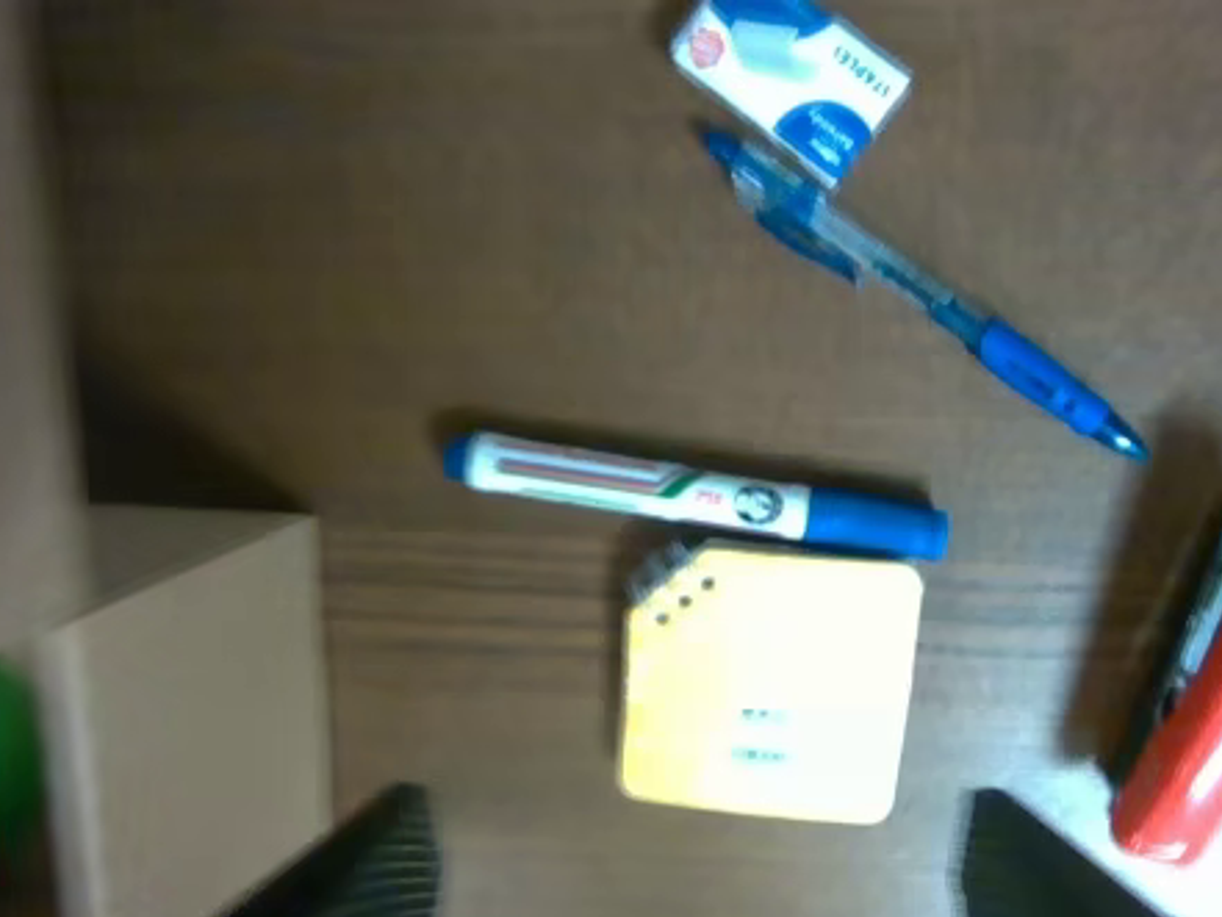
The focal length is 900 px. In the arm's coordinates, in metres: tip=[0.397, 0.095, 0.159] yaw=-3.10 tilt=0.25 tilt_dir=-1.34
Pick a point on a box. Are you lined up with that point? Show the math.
Box: pixel (768, 54)
Where the gripper would land: (731, 521)
Gap right in the picture ≈ 0.008 m
Gap up in the picture ≈ 0.118 m
Picture right, in the arm's axes = (cos(yaw), sin(yaw)) = (cos(-3.10), sin(-3.10)) = (-0.999, -0.042)
Picture up, in the arm's axes = (-sin(yaw), cos(yaw)) = (0.042, -0.999)
Move = gap right * picture right + gap up * picture up = 0.008 * (-0.999, -0.042) + 0.118 * (0.042, -0.999) = (-0.003, -0.118) m
Goal = tip + move = (0.397, 0.095) + (-0.003, -0.118) = (0.394, -0.023) m
Distance to move = sqrt((-0.003)^2 + (-0.118)^2) = 0.118 m
Lined up (within 0.02 m)? 0.118 >= 0.02, so no
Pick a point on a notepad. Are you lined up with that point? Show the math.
Notepad: pixel (768, 633)
Where the gripper would land: (731, 521)
Gap right in the picture ≈ 0.011 m
Gap up in the picture ≈ -0.031 m
Picture right, in the arm's axes = (cos(yaw), sin(yaw)) = (cos(-3.10), sin(-3.10)) = (-0.999, -0.042)
Picture up, in the arm's axes = (-sin(yaw), cos(yaw)) = (0.042, -0.999)
Move = gap right * picture right + gap up * picture up = 0.011 * (-0.999, -0.042) + (-0.031) * (0.042, -0.999) = (-0.012, 0.031) m
Goal = tip + move = (0.397, 0.095) + (-0.012, 0.031) = (0.385, 0.126) m
Distance to move = sqrt((-0.012)^2 + 0.031^2) = 0.033 m
Lined up (within 0.02 m)? 0.033 >= 0.02, so no
